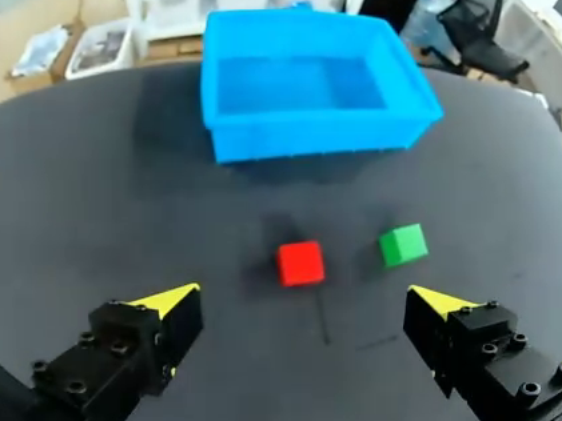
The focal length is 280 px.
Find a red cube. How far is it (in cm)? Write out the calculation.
Pixel: (301, 260)
Edge pixels: (298, 242), (304, 285)
Span in the image = sqrt((304 - 298)**2 + (285 - 242)**2) = 43 px
Actual span ~ 3.3 cm
Distance = focal length * actual span / span in the image = 280 * 3.3 / 43 = 21.5 cm
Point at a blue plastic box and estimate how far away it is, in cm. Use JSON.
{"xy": [298, 80], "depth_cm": 32.8}
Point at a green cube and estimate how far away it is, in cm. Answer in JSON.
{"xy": [402, 245], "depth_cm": 23.5}
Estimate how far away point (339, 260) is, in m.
0.25
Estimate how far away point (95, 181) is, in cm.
22.5
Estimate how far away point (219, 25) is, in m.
0.28
